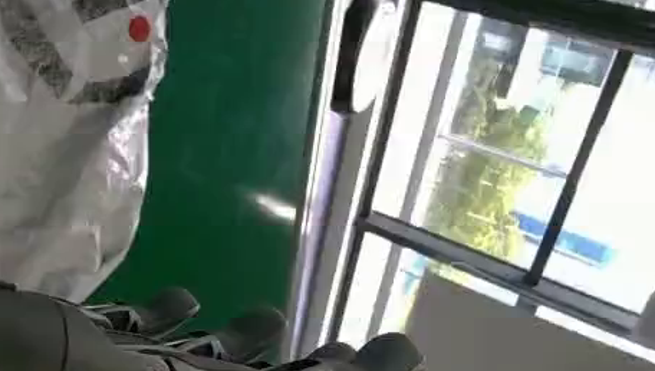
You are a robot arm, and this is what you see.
Prompt: closest to cam between the spot at column 545, row 291 and the spot at column 40, row 145? Format: JSON
Response: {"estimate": "spot at column 40, row 145"}

Prompt: I need to know if the white parcel at column 6, row 137 is closer than 70 centimeters to the camera. Format: JSON
Response: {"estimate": true}

Prompt: From where this photo was taken, how far away is the spot at column 9, row 217? I need it in cm. No need to be exact. Format: JSON
Response: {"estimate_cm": 45}

Prompt: I want to know how far the spot at column 624, row 196 is from the camera. I need it in cm. No need to be exact. Format: JSON
Response: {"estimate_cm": 364}

Prompt: Is the gap between the camera and the spot at column 395, row 164 smaller than 240 centimeters? Format: JSON
Response: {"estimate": false}

Prompt: Where along the depth axis is the spot at column 585, row 312, counting from the camera? I need it in cm. No need to be exact. Format: JSON
Response: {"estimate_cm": 392}

Prompt: does the camera sit more than 640 centimeters from the spot at column 404, row 140
Format: JSON
Response: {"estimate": false}

